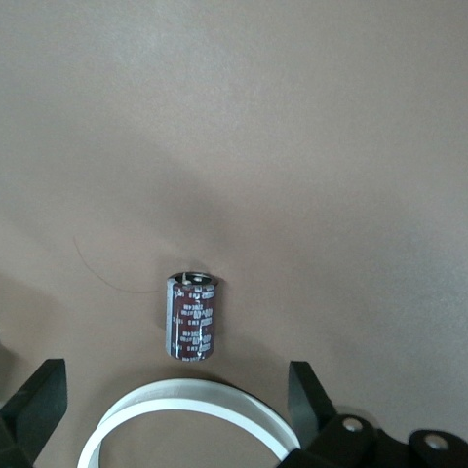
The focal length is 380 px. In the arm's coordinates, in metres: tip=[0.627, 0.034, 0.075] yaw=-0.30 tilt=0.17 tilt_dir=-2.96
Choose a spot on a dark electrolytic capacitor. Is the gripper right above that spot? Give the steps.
Dark electrolytic capacitor: at (192, 290)
Where the gripper would land: (197, 331)
Error right in the picture: about -0.002 m
Error up in the picture: about 0.024 m
Picture right, in the arm's axes = (cos(yaw), sin(yaw)) = (cos(-0.30), sin(-0.30)) = (0.955, -0.296)
Picture up, in the arm's axes = (-sin(yaw), cos(yaw)) = (0.296, 0.955)
Move = error right * picture right + error up * picture up = -0.002 * (0.955, -0.296) + 0.024 * (0.296, 0.955) = (0.005, 0.024) m
New position = tip + move = (0.627, 0.034) + (0.005, 0.024) = (0.632, 0.058) m
Length of the move = sqrt(0.005^2 + 0.024^2) = 0.025 m
Lined up (within 0.02 m)? 0.025 >= 0.02, so no
